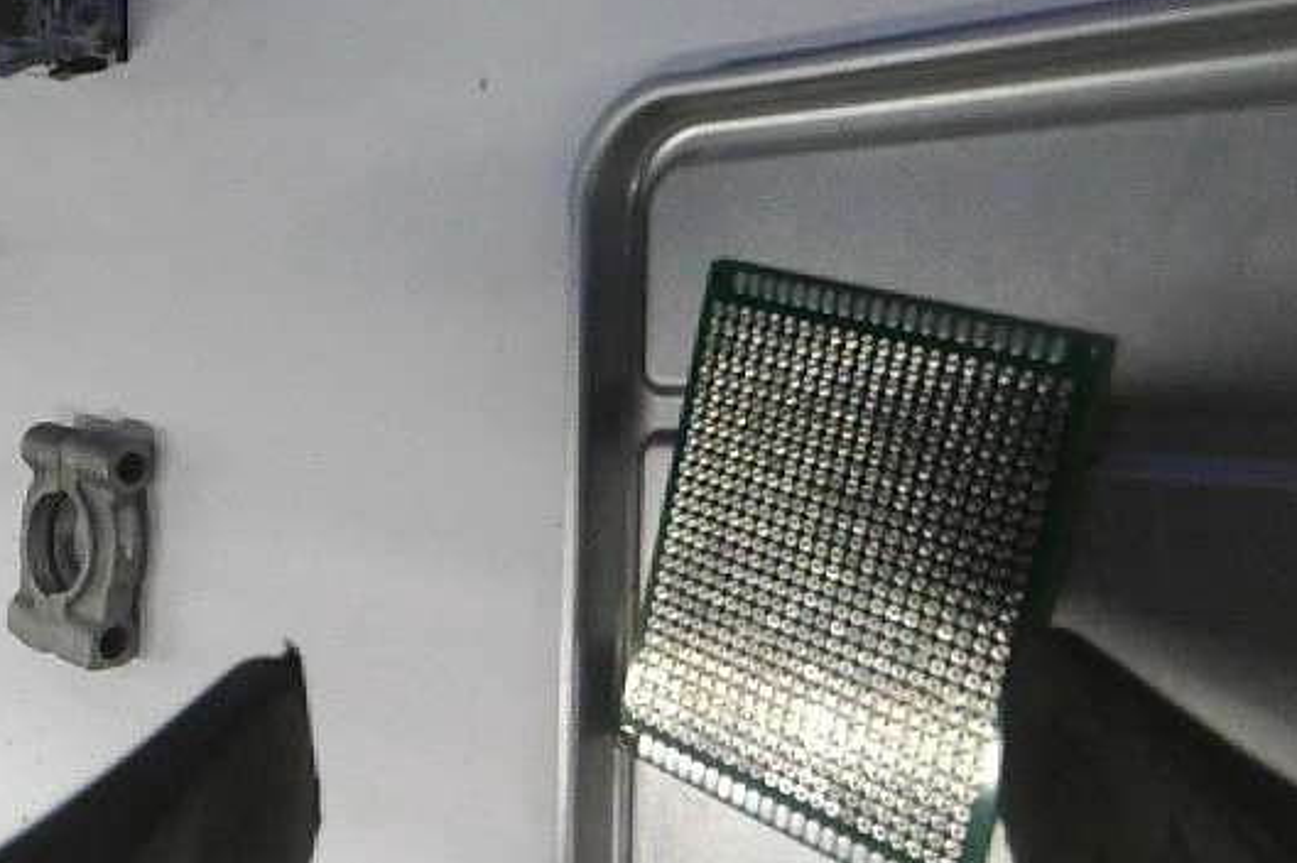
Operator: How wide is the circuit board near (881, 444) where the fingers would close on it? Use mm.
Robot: 57mm.
